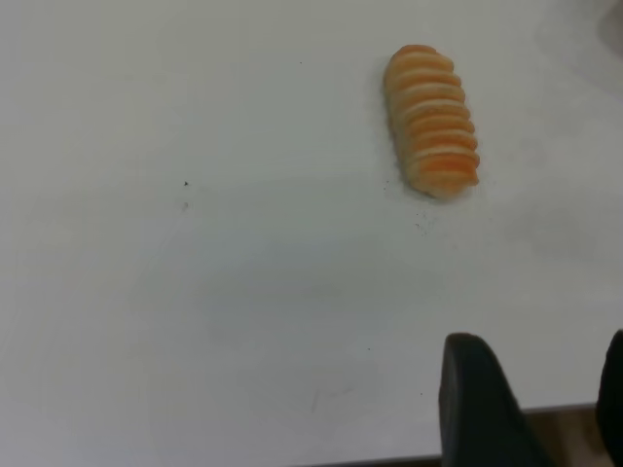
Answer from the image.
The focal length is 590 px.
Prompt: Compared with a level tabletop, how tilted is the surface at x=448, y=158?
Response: about 18 degrees

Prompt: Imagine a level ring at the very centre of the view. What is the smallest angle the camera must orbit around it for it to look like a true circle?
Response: about 27 degrees

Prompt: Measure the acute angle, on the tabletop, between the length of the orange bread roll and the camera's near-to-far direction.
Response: about 9 degrees

